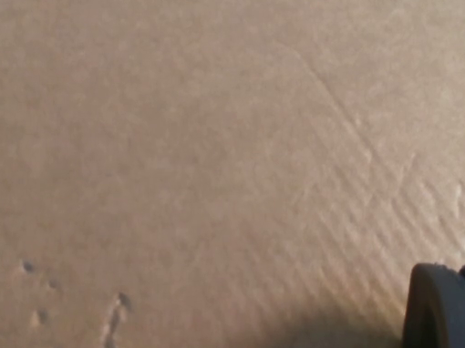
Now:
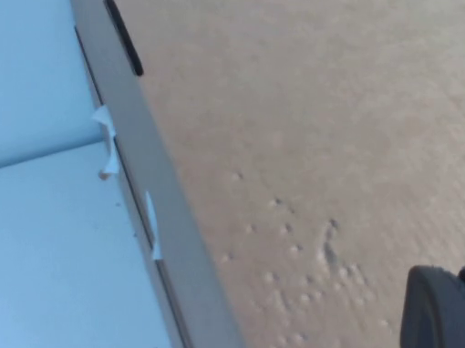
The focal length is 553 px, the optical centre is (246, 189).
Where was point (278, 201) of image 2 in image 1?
[29, 268]
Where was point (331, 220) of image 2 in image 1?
[120, 294]
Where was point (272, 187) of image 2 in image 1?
[20, 241]
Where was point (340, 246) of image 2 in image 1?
[132, 343]
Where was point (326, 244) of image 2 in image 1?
[109, 342]
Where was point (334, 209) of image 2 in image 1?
[126, 273]
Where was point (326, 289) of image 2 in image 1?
out of view
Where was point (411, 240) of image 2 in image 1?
[251, 319]
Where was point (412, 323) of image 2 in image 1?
on the gripper
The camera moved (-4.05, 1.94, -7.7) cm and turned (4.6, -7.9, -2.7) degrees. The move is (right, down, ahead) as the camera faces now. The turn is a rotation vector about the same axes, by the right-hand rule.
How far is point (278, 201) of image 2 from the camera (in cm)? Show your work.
Match in image 1: (29, 268)
Lens distortion: small
With the camera's turn undone = (29, 268) rotated by (-4.6, 7.9, 2.7) degrees = (106, 301)
Shift in x = 106 - 278 = -172 px
Pixels from centre = 106 - 246 = -140 px
Depth = (focal length · move right - pixels from centre · move ahead) / shift = (553 · (-4.05) - (-140) · (-7.7)) / (-172) = (-2239.65 - 1078) / (-172) = -3317.65 / (-172) = 19.3 cm
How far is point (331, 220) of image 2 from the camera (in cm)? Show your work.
Match in image 1: (120, 294)
Lens distortion: small
With the camera's turn undone = (120, 294) rotated by (-4.6, 7.9, 2.7) degrees = (191, 334)
Shift in x = 191 - 331 = -140 px
Pixels from centre = 191 - 246 = -55 px
Depth = (focal length · move right - pixels from centre · move ahead) / shift = (553 · (-4.05) - (-55) · (-7.7)) / (-140) = (-2239.65 - 423.5) / (-140) = -2663.15 / (-140) = 19.0 cm
